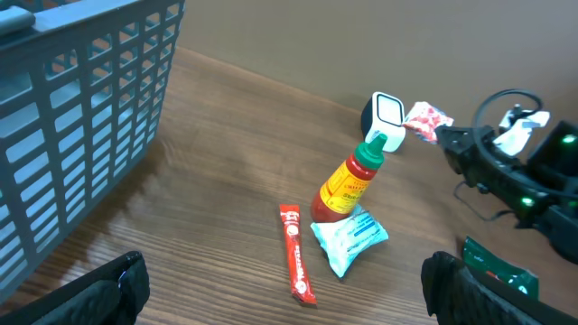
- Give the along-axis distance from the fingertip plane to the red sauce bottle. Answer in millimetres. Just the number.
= 299
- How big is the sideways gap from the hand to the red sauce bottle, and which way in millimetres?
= 75 right
